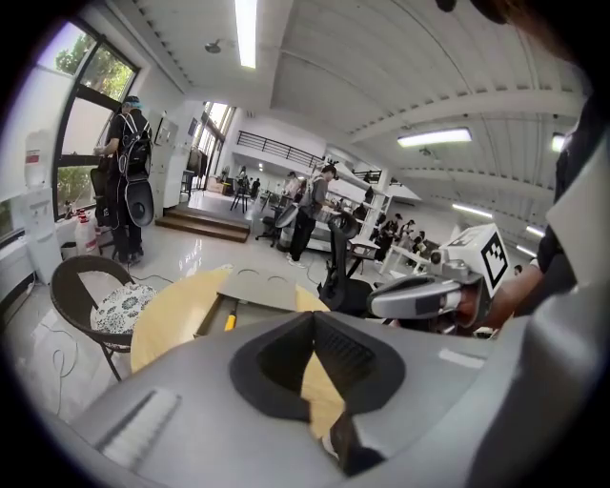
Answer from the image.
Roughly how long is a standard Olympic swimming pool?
An Olympic swimming pool is 50 metres long.
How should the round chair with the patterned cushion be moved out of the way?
Grip it by its dark frame and lift it gently so the cushion doesn't slide off.
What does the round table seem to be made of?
Its top looks like light-coloured wood or a wood-look laminate.
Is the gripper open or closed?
It looks slightly open
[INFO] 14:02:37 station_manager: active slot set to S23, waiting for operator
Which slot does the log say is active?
S23
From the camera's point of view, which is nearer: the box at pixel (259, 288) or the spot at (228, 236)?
box at pixel (259, 288)
